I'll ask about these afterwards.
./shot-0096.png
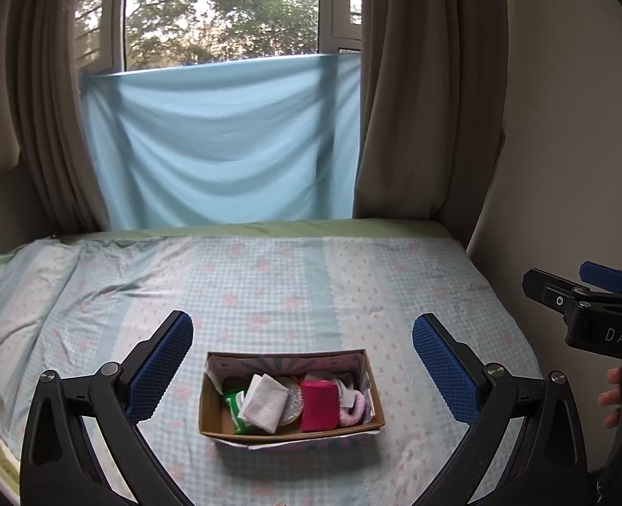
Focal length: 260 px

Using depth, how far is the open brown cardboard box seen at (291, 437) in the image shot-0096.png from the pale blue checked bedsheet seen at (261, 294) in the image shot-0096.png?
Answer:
454 mm
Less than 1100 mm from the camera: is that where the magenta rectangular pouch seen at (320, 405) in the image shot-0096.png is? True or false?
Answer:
true
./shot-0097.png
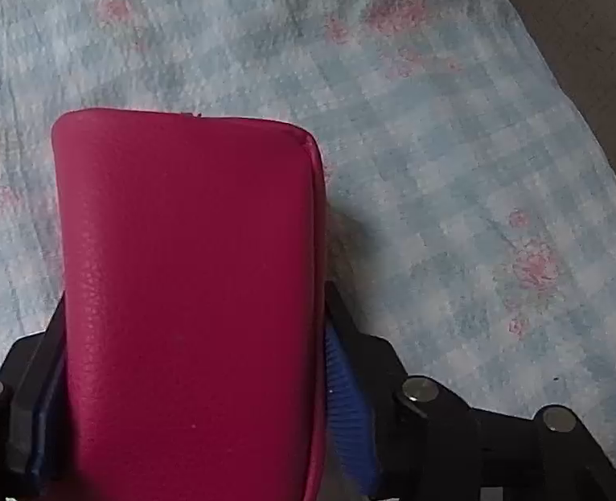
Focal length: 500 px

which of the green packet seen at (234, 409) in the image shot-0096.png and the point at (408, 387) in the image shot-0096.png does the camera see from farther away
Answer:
the point at (408, 387) in the image shot-0096.png
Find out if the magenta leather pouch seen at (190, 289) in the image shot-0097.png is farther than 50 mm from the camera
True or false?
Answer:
true
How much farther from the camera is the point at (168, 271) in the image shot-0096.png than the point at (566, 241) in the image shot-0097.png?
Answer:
670 mm
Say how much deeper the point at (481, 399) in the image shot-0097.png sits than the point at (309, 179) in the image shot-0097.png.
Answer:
31 mm
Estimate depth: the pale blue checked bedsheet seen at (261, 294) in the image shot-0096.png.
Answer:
762 mm
